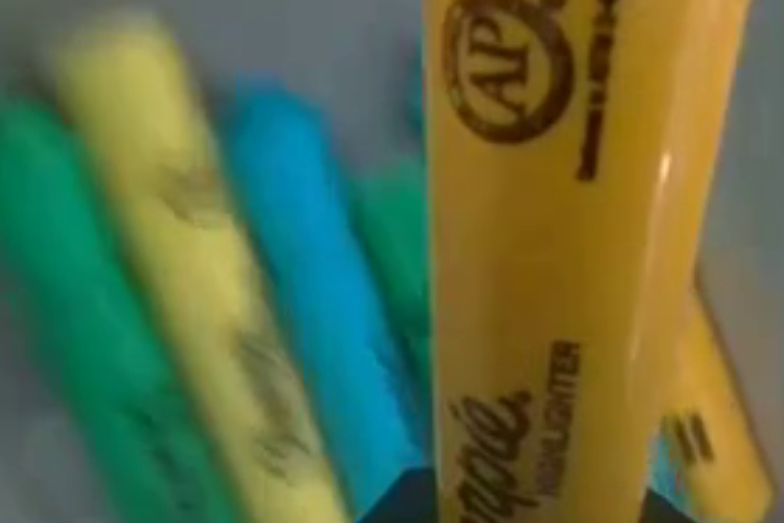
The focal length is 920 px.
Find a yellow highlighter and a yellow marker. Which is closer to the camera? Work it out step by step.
Yellow highlighter: at (717, 456), depth ~ 18.9 cm
Yellow marker: at (119, 66), depth ~ 14.2 cm
Comparison: 14.2 < 18.9
Closer: yellow marker
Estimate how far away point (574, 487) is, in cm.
6.5
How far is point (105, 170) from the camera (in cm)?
14.6
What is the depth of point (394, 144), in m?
0.172
